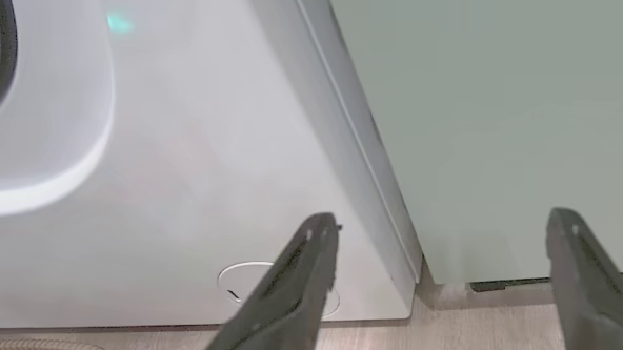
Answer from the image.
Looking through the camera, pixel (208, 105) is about 33 cm away.
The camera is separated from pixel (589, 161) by 30 cm.
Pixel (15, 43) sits 36 cm from the camera.
